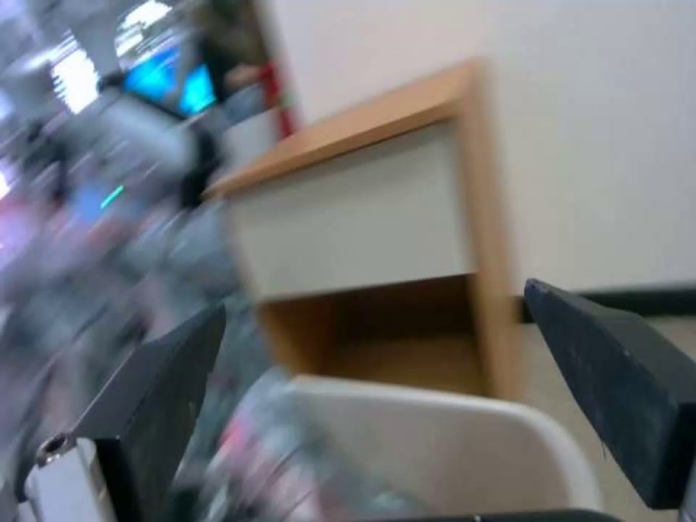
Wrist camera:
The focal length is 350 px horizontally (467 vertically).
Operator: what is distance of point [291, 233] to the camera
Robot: 547mm or so.
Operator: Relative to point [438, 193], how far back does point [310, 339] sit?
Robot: Depth difference is 322mm.
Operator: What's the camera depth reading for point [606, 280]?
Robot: 750mm, roughly.
